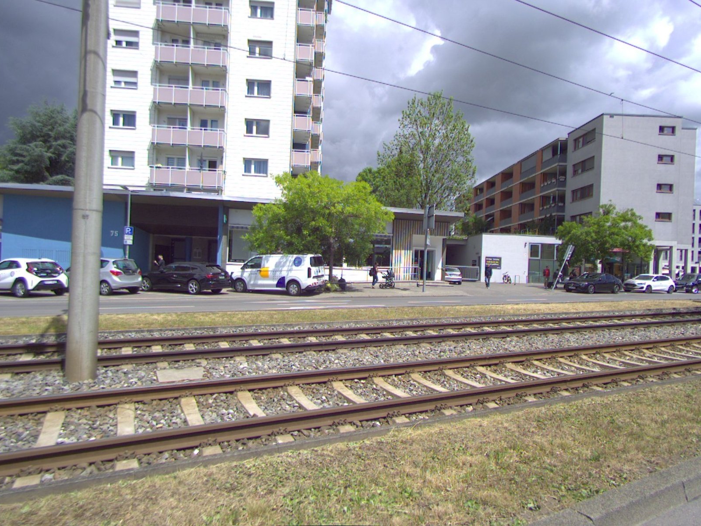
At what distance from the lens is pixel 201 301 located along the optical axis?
15851mm

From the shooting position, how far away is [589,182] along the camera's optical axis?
45576 millimetres

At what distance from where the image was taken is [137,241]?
95.1 ft

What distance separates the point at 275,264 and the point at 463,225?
2553 inches

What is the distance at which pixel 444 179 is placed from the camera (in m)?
46.4

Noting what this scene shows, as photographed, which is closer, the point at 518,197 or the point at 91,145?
the point at 91,145

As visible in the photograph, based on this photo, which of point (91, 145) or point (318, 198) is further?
point (318, 198)

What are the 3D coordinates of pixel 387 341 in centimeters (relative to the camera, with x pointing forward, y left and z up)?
(893, -77, -156)

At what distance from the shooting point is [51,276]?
56.4 ft

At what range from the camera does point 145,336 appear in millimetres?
8115

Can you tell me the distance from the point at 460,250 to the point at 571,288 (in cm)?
2209

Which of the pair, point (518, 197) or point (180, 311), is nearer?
point (180, 311)

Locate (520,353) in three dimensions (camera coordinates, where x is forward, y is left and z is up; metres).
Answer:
(7.88, -3.06, -1.57)

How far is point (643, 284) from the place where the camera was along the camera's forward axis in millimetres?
34892

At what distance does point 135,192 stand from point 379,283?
621 inches

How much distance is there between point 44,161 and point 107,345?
49.5 metres

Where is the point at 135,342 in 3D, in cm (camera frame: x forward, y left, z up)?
(811, 412, -147)

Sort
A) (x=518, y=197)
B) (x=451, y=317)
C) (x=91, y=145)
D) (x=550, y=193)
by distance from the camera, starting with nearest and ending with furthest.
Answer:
1. (x=91, y=145)
2. (x=451, y=317)
3. (x=550, y=193)
4. (x=518, y=197)

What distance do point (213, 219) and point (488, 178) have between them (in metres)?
58.2

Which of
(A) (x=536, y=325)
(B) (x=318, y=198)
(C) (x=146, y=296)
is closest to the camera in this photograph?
(A) (x=536, y=325)

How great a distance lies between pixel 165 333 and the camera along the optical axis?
875 cm

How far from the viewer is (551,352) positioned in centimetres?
813

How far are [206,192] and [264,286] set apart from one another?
8.48m
